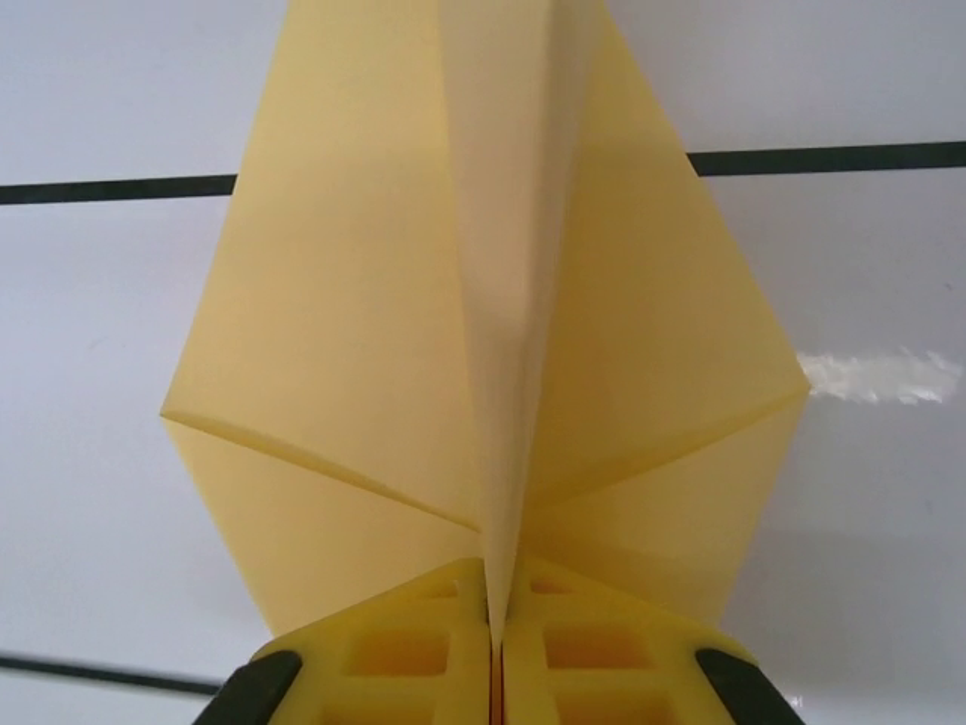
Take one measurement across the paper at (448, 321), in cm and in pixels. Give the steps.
Actual size ~ 10.4 cm
Edges: (195, 321), (773, 321)
Apparent size = 773 - 195 = 578 px
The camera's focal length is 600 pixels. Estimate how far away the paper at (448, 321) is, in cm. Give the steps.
Distance from the camera = focal length * actual size / apparent size = 600 * 10.4 / 578 = 10.8 cm
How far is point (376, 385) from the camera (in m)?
0.108
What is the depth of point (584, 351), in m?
0.099
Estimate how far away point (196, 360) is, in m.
0.115
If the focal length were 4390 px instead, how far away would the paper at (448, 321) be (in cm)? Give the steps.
Distance from the camera = focal length * actual size / apparent size = 4390 * 10.4 / 578 = 79.0 cm
